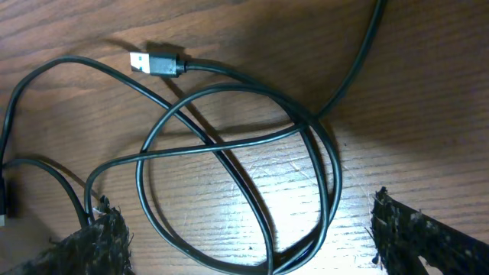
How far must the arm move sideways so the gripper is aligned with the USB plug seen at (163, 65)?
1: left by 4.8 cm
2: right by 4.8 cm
1
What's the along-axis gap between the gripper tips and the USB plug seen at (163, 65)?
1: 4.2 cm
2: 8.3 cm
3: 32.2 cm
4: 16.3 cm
2
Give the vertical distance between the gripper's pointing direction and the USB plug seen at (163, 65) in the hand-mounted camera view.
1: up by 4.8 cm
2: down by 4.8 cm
1
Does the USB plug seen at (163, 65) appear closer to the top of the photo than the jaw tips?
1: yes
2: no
1
